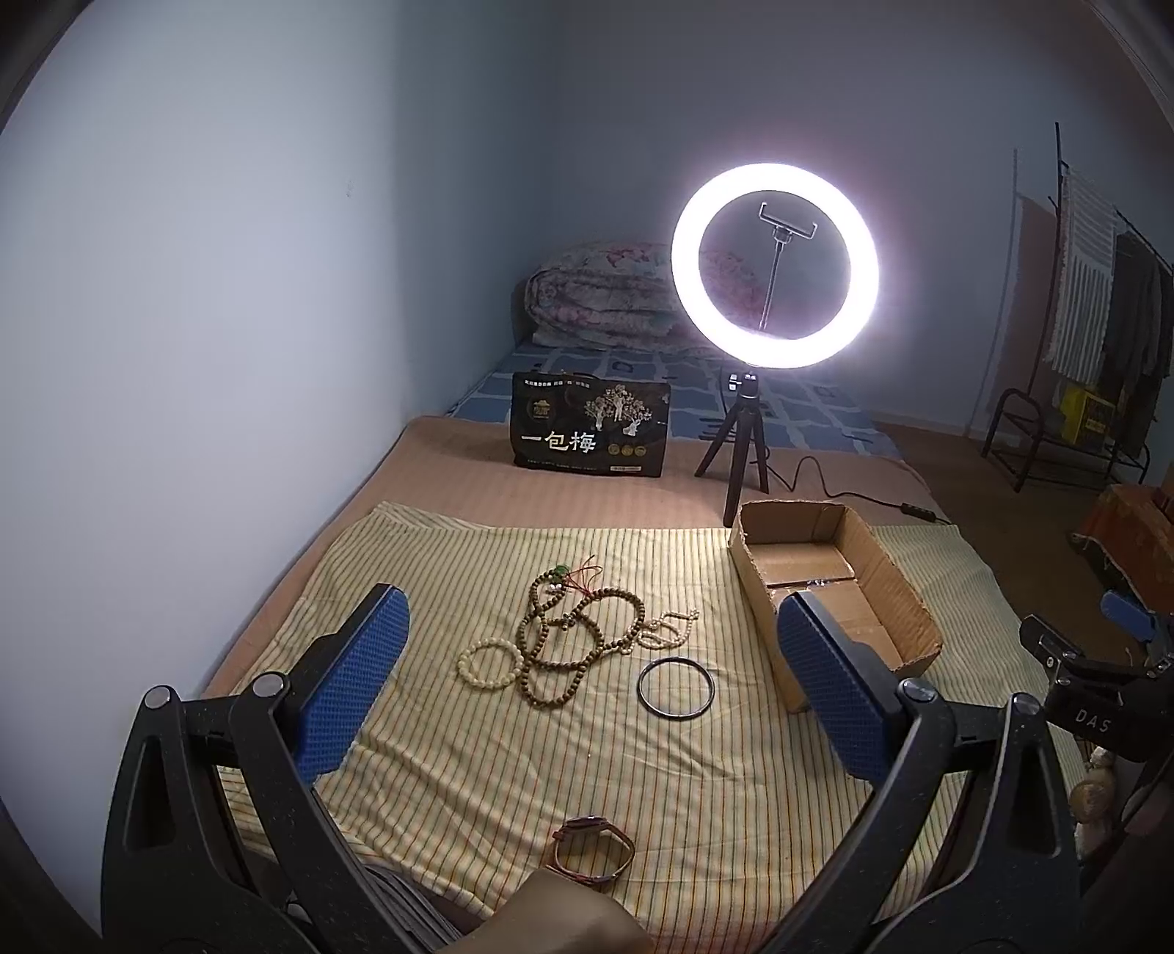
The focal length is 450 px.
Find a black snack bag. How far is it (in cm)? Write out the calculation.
Pixel: (590, 431)
Edge pixels: (509, 417), (668, 432)
Apparent span = √((668 − 509)² + (432 − 417)²) = 160 px
Real span ≈ 23.4 cm
Distance from the camera = focal length × real span ÷ apparent span = 450 × 23.4 ÷ 160 = 65.8 cm
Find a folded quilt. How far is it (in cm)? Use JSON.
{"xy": [602, 300], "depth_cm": 125.1}
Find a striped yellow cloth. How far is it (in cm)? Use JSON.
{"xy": [470, 742], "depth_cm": 31.2}
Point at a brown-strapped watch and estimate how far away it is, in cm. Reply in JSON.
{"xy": [590, 852], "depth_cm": 23.5}
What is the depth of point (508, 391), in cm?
101.6
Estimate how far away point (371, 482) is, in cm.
62.6
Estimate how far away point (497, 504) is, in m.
0.606
